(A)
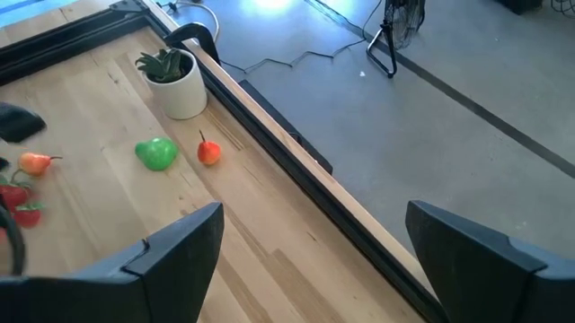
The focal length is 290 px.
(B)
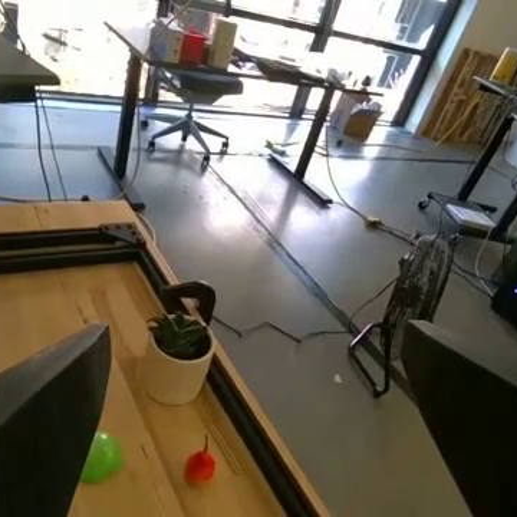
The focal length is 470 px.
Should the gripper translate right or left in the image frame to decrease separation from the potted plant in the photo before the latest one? Left.
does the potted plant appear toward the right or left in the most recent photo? Left.
